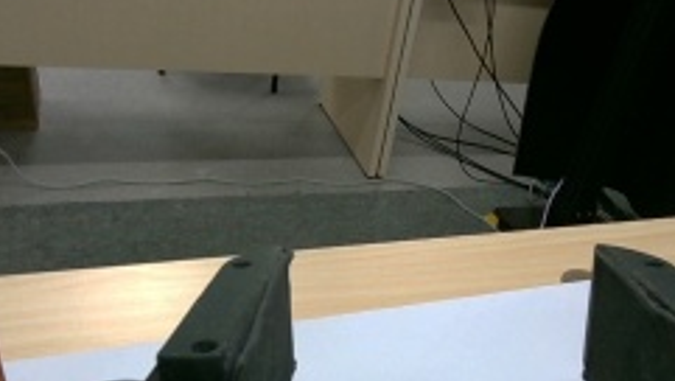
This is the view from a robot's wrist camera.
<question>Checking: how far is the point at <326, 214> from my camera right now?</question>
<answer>Roughly 1.72 m</answer>
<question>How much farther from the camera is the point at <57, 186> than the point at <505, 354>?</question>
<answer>Roughly 1.28 m</answer>
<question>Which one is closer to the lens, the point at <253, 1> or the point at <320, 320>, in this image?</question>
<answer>The point at <320, 320></answer>
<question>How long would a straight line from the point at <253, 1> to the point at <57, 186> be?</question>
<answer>Roughly 0.71 m</answer>
